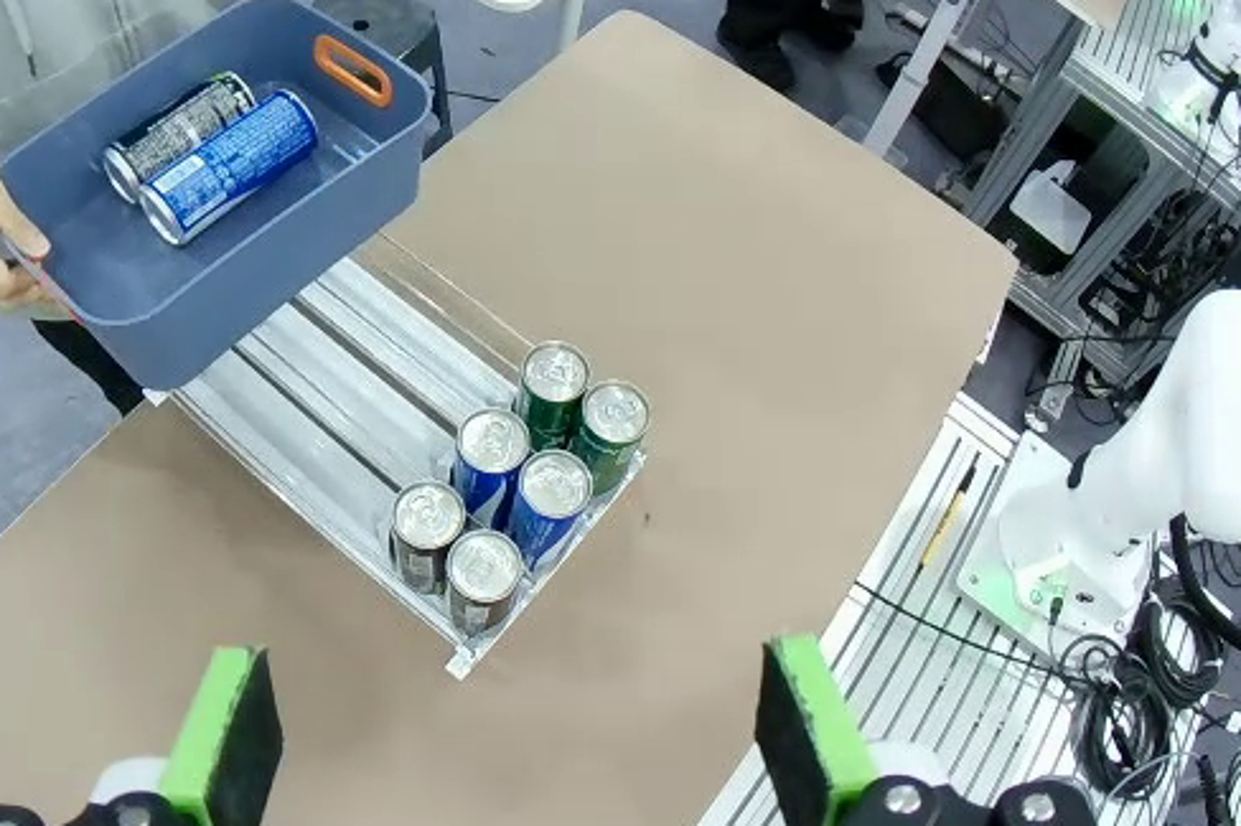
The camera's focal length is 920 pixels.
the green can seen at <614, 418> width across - 4.7 cm
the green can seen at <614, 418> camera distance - 66.4 cm
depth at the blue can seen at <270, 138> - 62.5 cm
